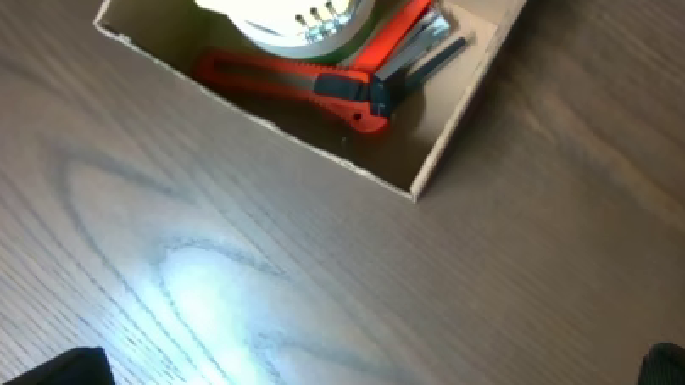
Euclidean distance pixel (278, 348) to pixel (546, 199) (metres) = 0.202
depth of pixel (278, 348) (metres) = 0.371
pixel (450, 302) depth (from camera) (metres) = 0.357
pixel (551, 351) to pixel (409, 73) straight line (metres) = 0.202
